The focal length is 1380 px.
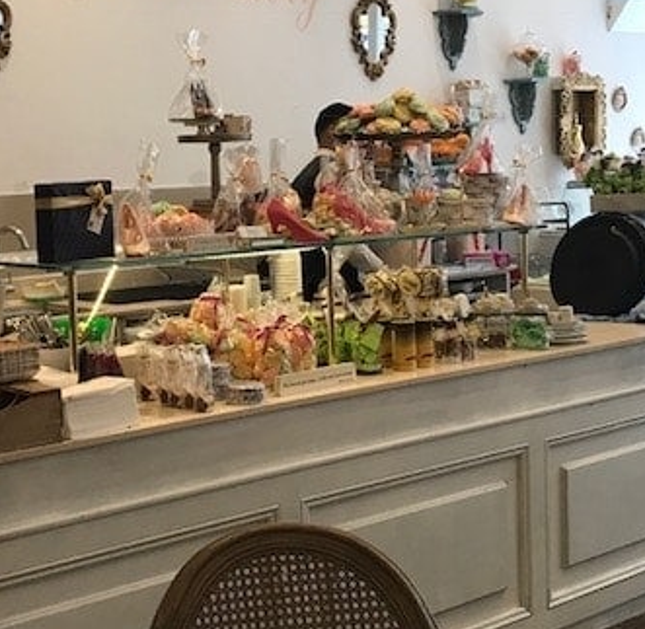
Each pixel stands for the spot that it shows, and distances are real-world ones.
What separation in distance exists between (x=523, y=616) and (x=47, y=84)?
113 inches

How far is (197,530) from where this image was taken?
3382mm

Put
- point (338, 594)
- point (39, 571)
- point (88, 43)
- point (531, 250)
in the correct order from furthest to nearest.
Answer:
point (531, 250), point (88, 43), point (39, 571), point (338, 594)

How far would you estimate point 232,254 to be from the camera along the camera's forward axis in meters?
3.62

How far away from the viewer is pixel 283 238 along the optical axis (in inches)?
147

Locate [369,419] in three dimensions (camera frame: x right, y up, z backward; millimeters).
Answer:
(127, -281, -3741)

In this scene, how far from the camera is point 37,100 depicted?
555 centimetres

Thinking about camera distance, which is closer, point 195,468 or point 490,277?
point 195,468

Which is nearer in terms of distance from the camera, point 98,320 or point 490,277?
point 98,320

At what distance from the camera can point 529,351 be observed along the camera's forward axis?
13.9 feet

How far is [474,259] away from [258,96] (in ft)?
4.15

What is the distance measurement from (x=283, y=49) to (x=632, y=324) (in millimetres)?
2375

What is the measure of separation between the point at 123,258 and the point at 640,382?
1.95 m

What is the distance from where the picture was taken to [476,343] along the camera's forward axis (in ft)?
13.8

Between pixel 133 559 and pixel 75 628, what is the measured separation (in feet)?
0.69

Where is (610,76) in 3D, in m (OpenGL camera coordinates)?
(1.69, 1.39, -7.97)

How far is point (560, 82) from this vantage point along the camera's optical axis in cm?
760

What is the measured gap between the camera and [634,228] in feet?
15.7

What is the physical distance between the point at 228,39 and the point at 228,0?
175 mm

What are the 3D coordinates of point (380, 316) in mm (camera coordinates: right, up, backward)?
(165, -5, -3898)

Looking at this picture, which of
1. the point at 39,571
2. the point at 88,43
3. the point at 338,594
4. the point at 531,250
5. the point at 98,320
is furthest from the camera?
the point at 531,250

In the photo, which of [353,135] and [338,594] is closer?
[338,594]

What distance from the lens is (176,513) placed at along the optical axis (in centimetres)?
334
